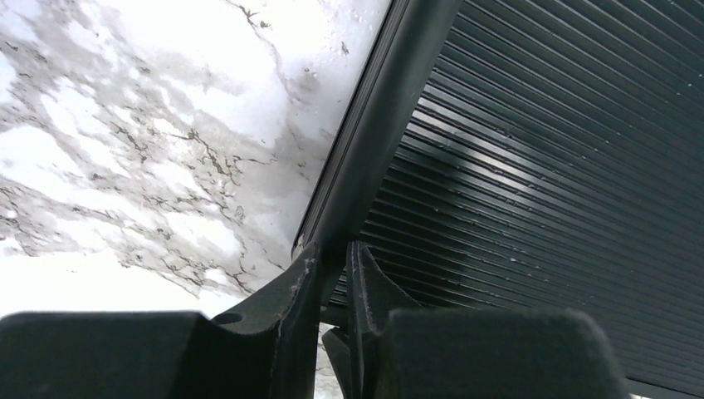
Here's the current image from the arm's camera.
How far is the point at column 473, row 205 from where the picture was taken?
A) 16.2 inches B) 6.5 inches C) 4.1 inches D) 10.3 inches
B)
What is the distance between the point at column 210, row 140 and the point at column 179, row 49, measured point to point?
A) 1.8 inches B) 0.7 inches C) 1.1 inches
A)
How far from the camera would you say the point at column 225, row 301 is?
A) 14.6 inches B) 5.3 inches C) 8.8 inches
C)
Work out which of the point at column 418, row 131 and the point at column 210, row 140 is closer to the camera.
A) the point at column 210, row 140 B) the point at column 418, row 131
B)
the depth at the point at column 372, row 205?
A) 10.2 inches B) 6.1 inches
B)
